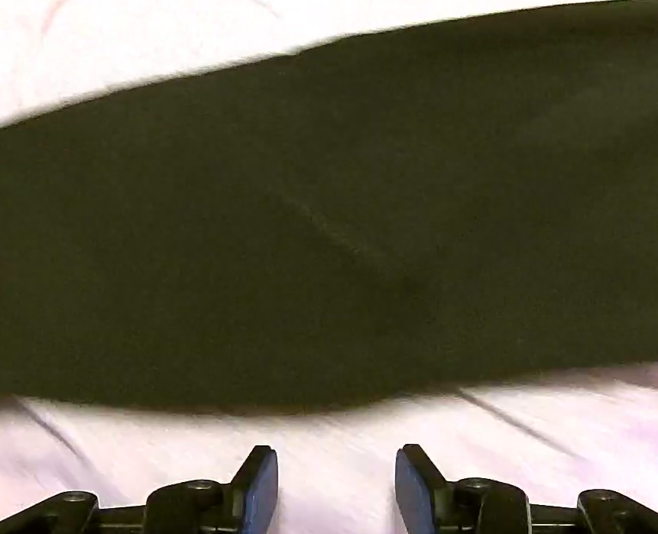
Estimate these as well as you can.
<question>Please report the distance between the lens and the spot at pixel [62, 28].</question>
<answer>32.8 centimeters.</answer>
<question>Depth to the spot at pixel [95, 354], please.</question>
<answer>22.4 centimeters.</answer>
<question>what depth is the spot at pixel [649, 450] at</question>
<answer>20.2 centimeters.</answer>
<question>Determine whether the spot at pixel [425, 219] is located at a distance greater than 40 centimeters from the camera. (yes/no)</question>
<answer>No.</answer>
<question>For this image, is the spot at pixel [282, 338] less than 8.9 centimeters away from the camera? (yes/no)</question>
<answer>No.</answer>
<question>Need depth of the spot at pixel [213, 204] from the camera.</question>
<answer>24.6 centimeters.</answer>
